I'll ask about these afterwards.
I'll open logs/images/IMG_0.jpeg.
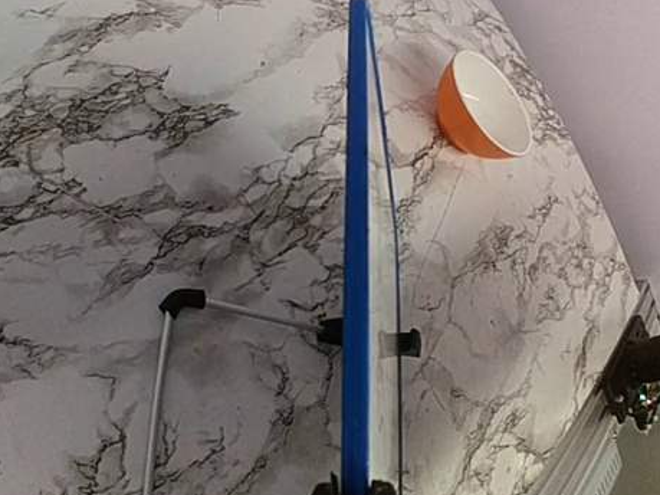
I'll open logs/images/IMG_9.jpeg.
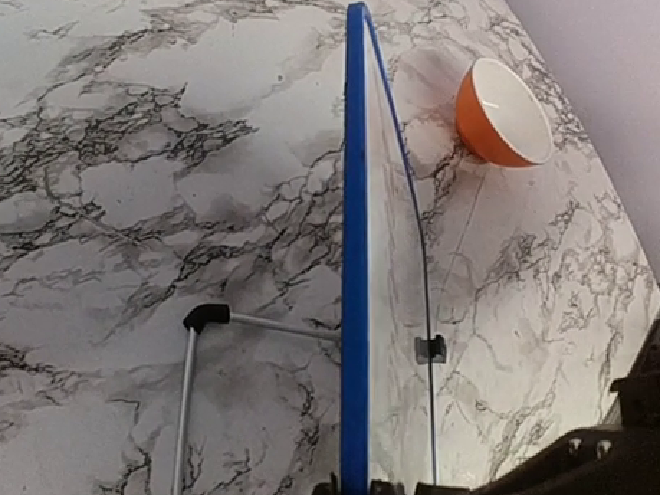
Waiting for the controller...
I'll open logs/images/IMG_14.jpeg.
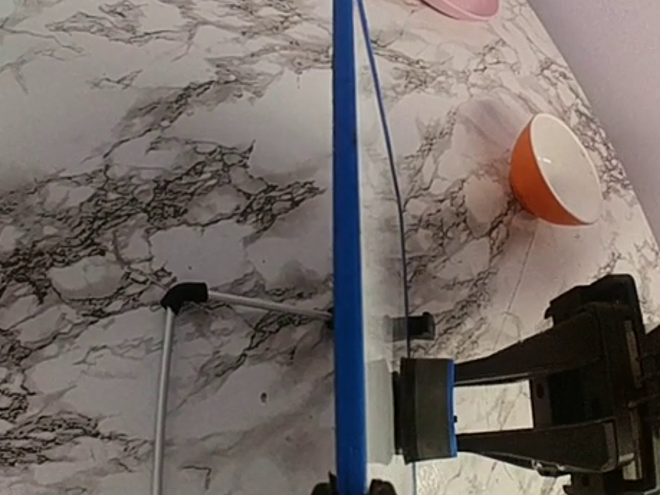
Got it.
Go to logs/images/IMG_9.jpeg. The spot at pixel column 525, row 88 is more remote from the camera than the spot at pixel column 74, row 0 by 0.18 meters.
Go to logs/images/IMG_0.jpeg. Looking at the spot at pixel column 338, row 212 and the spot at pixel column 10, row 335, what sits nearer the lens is the spot at pixel column 10, row 335.
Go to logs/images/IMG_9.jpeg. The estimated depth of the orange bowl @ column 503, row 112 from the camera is 0.46 meters.
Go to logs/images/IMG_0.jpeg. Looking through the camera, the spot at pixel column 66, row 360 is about 0.21 meters away.
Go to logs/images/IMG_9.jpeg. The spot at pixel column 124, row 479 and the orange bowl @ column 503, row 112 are 0.46 meters apart.
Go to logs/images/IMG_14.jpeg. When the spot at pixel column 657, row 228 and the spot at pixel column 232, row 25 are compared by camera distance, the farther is the spot at pixel column 657, row 228.
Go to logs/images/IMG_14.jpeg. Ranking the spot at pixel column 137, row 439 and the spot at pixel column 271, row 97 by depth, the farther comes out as the spot at pixel column 271, row 97.
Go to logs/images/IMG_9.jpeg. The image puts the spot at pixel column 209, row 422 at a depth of 0.24 meters.
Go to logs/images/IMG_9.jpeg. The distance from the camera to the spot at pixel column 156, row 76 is 0.29 meters.
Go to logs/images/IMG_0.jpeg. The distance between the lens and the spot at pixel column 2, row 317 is 0.20 meters.
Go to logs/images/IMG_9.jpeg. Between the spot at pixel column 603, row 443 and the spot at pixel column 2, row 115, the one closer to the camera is the spot at pixel column 603, row 443.
